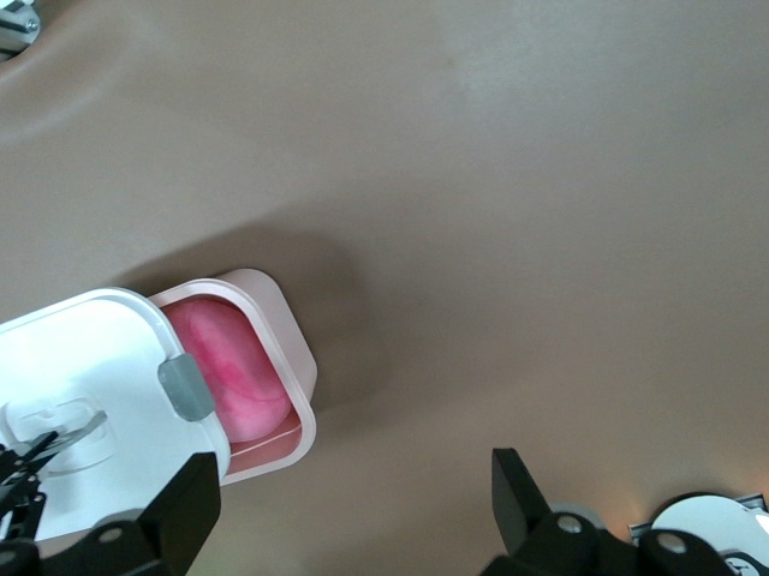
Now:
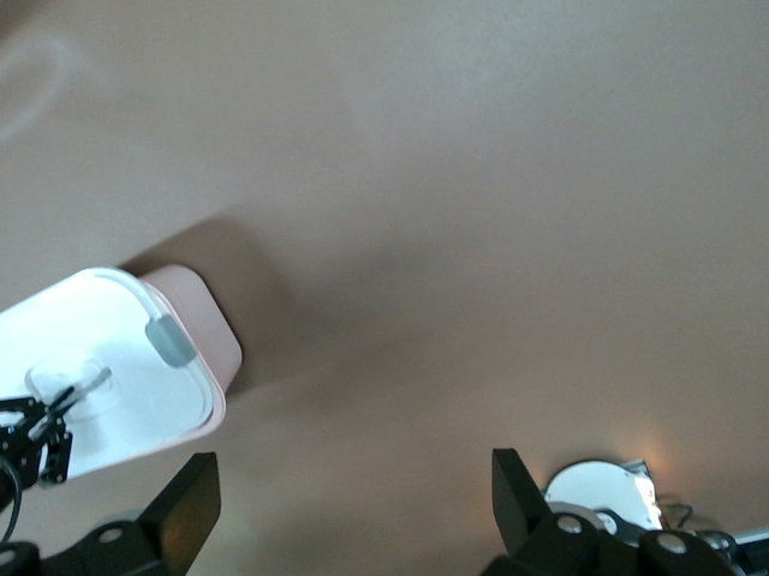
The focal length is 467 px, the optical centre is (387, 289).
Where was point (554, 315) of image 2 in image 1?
[674, 332]
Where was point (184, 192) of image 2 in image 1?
[264, 185]
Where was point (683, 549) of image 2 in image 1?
on the gripper
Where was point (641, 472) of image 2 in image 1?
[757, 507]
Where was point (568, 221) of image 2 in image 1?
[701, 227]
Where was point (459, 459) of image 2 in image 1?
[549, 491]
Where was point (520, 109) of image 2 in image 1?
[661, 101]
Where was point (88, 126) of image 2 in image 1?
[158, 107]
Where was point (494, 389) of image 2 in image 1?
[597, 414]
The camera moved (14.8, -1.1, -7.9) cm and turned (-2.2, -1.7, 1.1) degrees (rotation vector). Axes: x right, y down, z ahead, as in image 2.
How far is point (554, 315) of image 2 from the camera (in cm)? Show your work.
Match in image 1: (674, 332)
Lens distortion: small
Without the rotation = (674, 332) rotated by (2.2, 1.7, -1.1) degrees = (693, 309)
Shift in x = 693 - 554 = 139 px
Pixels from centre = 693 - 387 = 306 px
Depth = (focal length * move right - pixels from centre * move ahead) / shift = (467 * 14.8 - 306 * (-7.9)) / 139 = (6911.6 - (-2417.4)) / 139 = 9329 / 139 = 67.1 cm
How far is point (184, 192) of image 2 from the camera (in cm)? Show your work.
Match in image 1: (264, 185)
Lens distortion: small
Without the rotation = (264, 185) rotated by (2.2, 1.7, -1.1) degrees = (276, 169)
Shift in x = 276 - 184 = 92 px
Pixels from centre = 276 - 387 = -111 px
Depth = (focal length * move right - pixels from centre * move ahead) / shift = (467 * 14.8 - (-111) * (-7.9)) / 92 = (6911.6 - 876.9) / 92 = 6034.7 / 92 = 65.6 cm
